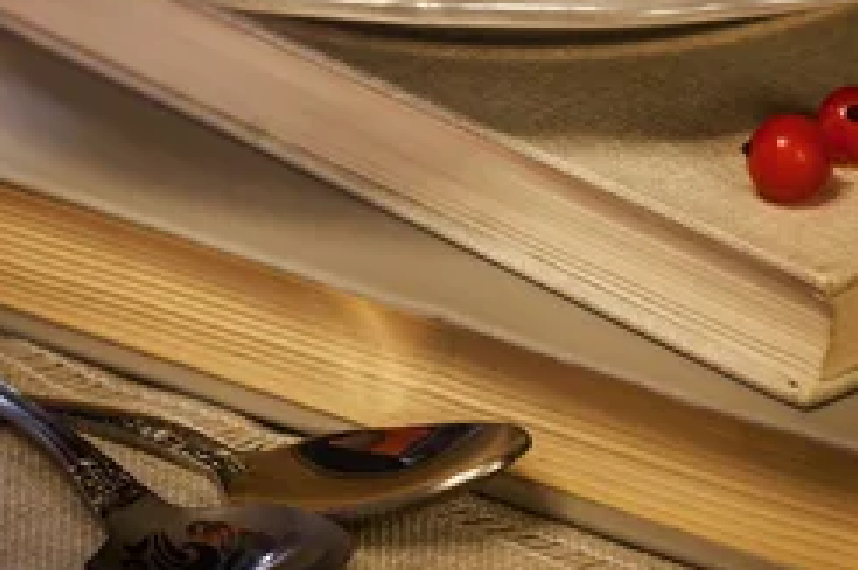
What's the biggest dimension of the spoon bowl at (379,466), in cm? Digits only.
4.4
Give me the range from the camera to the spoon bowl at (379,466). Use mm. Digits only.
649
